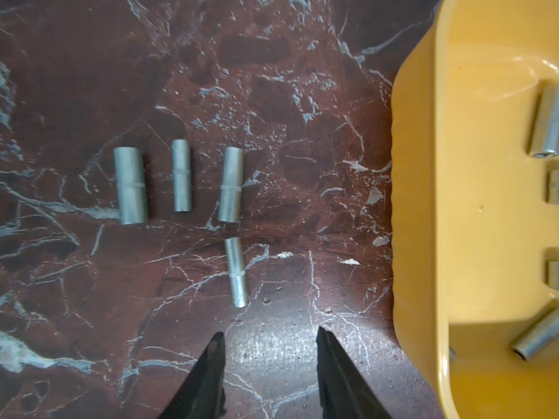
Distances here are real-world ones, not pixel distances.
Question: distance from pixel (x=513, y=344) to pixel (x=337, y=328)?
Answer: 5.3 inches

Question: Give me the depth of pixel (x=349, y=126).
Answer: 7.0 inches

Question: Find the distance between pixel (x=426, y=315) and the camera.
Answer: 4.9 inches

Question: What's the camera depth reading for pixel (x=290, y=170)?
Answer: 6.9 inches

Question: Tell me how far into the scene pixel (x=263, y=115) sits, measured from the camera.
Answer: 6.8 inches

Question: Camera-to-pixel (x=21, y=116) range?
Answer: 6.3 inches

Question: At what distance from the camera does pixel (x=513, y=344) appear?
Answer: 7.2 inches

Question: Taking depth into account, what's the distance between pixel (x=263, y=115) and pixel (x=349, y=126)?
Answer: 2.5 inches

